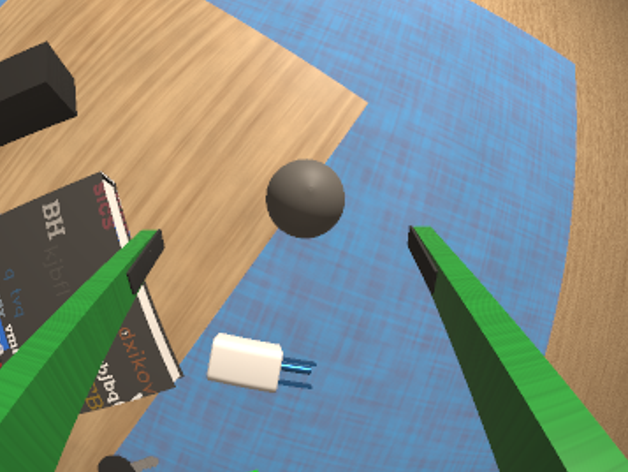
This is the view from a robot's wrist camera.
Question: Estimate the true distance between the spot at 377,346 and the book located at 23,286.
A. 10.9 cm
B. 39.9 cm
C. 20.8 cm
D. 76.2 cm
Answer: C. 20.8 cm

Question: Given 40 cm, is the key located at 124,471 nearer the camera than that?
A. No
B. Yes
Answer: B. Yes

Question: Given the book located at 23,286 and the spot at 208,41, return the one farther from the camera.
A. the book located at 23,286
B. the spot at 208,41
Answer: B. the spot at 208,41

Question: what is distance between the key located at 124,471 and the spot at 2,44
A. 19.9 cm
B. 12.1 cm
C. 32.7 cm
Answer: C. 32.7 cm

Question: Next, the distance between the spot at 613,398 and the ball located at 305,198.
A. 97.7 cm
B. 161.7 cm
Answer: B. 161.7 cm

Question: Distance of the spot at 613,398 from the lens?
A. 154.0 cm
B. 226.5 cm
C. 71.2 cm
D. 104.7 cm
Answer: D. 104.7 cm

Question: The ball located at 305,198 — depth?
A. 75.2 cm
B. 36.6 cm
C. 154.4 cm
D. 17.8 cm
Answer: D. 17.8 cm

